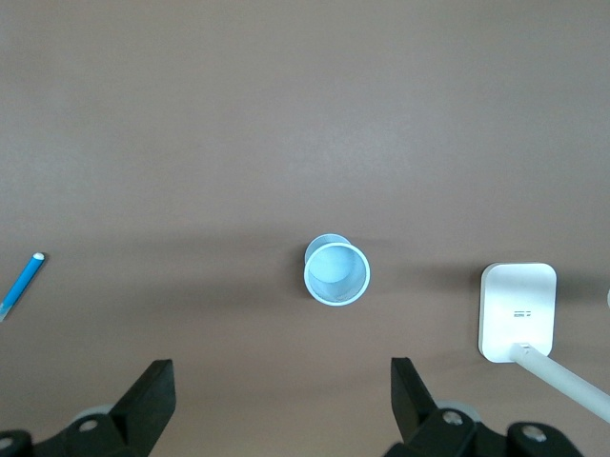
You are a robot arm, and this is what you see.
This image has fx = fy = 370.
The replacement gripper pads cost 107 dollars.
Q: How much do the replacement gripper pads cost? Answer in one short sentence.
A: The replacement gripper pads cost 107 dollars.
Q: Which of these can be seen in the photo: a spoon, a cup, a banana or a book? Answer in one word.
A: Cup
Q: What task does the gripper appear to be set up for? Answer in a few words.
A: Picking up a tabletop object
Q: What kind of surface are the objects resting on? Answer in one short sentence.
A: They are resting on a plain, smooth grayish-brown surface.
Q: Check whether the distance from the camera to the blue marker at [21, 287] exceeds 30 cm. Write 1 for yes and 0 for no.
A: 1
